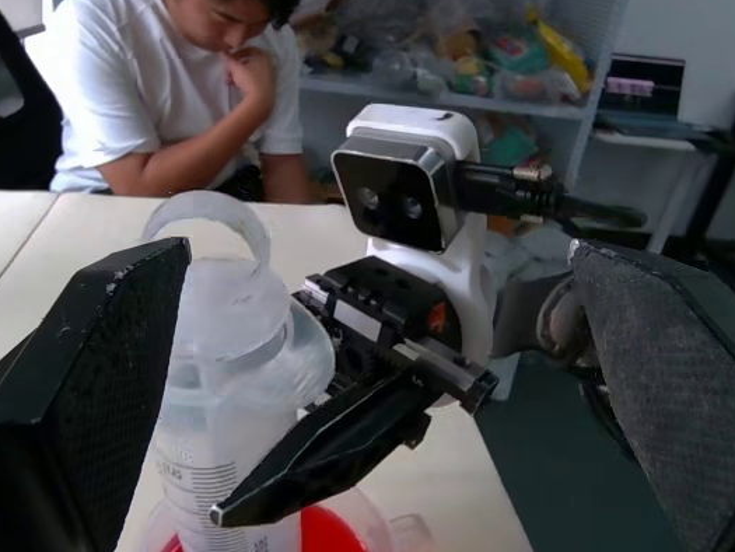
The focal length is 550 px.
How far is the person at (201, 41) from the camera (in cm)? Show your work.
Physical size ≈ 41.6 cm
Opposite edges: (52, 43), (296, 40)
Size in pixels = √((296 - 52)² + (43 - 40)²) = 244 px
Depth = focal length × physical size / size in pixels = 550 × 41.6 / 244 = 93.8 cm
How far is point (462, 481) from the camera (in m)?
0.333
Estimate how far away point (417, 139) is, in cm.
19.8
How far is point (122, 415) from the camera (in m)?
0.072
